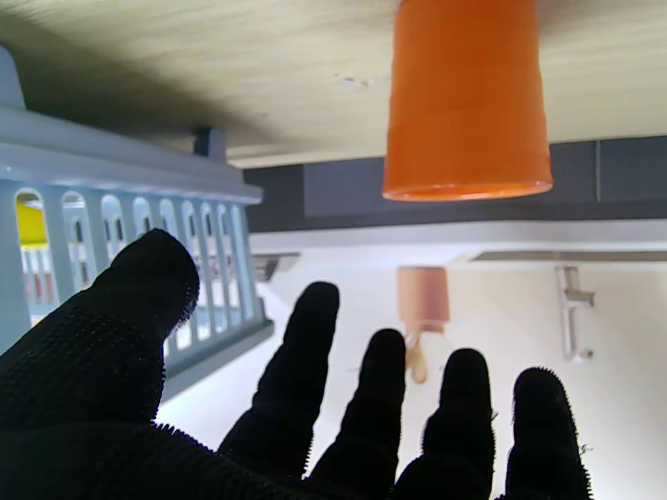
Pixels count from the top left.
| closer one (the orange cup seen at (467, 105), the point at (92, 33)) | the orange cup seen at (467, 105) |
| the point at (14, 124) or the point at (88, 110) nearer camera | the point at (14, 124) |
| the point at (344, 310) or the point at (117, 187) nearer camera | the point at (117, 187) |
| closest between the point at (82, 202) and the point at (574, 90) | the point at (82, 202) |
